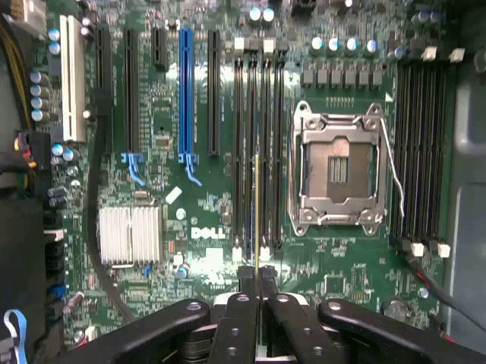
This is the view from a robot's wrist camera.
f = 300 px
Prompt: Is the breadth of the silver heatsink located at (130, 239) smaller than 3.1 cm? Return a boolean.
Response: False

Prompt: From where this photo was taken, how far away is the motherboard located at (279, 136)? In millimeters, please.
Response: About 236 mm.

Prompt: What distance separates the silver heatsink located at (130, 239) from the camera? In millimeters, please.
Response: About 228 mm.

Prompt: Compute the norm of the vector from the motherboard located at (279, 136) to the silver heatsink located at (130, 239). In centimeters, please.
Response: About 14.0 cm.

